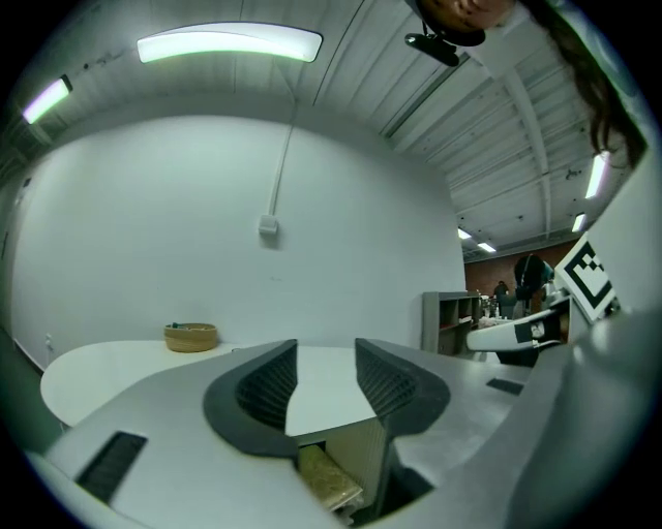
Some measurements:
Operator: Point (321, 282) is how far from the camera, in inches? Format: JSON
Robot: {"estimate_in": 32.5}
Operator: Depth reading at point (367, 130), in inches? Format: JSON
Robot: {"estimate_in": 49.2}
Operator: Straight-line distance, point (367, 130) to point (303, 145), in inches? Format: JSON
Robot: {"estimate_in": 32.0}
Operator: how far apart point (310, 172) and point (301, 172)
Measure in inches. Format: JSON
Robot: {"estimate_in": 2.4}
Operator: the depth at point (310, 172), in inches? Format: JSON
Robot: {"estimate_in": 36.0}
Operator: depth from camera for point (437, 299)
Measure in inches. Format: JSON
Robot: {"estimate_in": 39.8}
